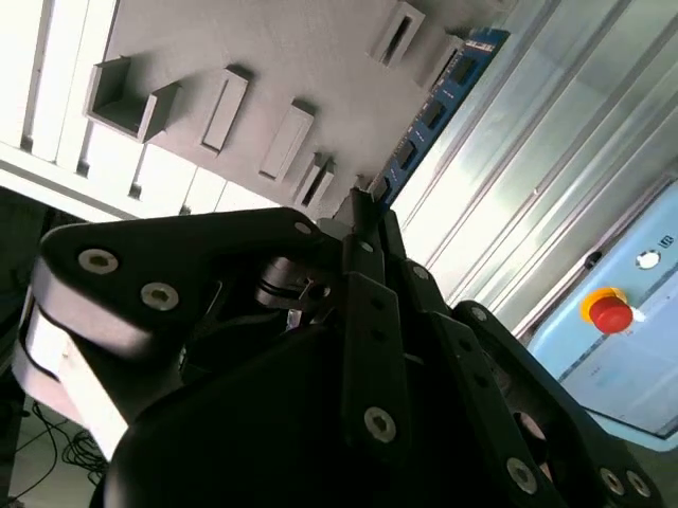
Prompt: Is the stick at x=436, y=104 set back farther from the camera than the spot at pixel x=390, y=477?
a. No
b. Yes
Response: b. Yes

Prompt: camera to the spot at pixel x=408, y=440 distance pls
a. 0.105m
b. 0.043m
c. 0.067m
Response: c. 0.067m

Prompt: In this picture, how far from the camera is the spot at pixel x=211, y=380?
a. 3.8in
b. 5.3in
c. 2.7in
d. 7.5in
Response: c. 2.7in

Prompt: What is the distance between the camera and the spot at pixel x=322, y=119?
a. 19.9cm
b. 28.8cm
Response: b. 28.8cm

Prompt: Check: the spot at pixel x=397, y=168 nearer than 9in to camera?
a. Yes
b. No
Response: a. Yes

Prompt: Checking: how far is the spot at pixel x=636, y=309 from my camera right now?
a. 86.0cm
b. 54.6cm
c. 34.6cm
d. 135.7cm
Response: c. 34.6cm

